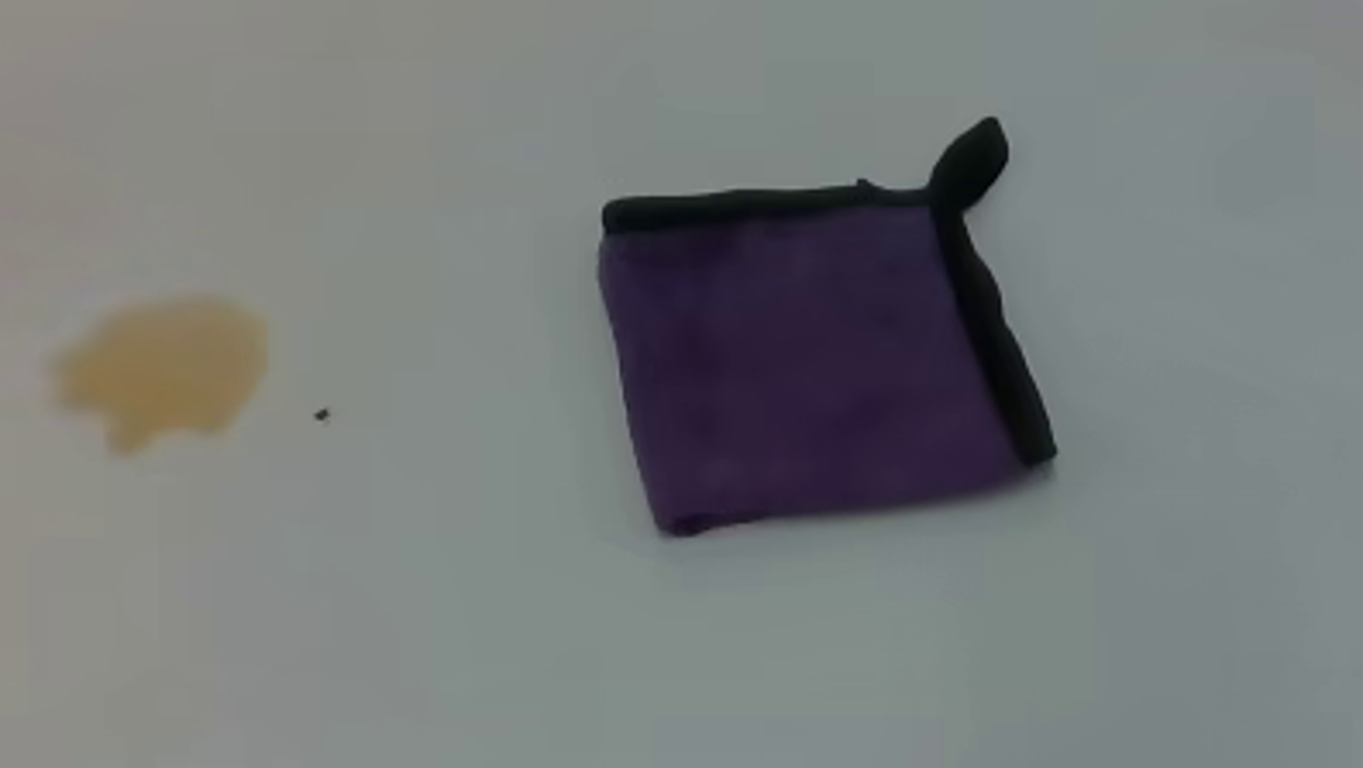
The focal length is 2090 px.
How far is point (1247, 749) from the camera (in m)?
0.531
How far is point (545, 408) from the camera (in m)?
0.588
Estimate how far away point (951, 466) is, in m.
0.573
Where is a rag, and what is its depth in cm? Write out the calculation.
Position in the image: (817, 363)
Edges: (622, 378), (1000, 303)
Span in pixels = sqrt((1000 - 622)^2 + (378 - 303)^2) = 385 px
Physical span ≈ 11.0 cm
Depth = focal length * physical span / span in pixels = 2090 * 11.0 / 385 = 59.7 cm
